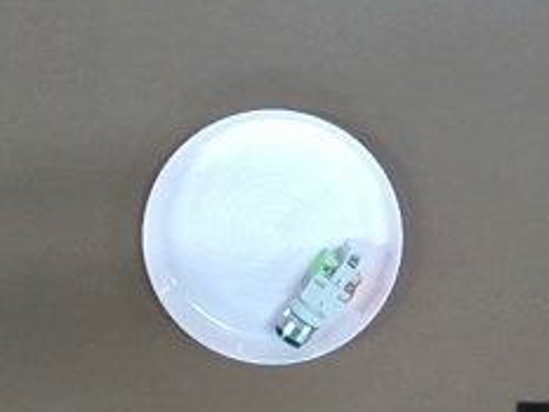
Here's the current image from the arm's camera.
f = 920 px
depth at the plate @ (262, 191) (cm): 65.8
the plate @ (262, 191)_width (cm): 18.3
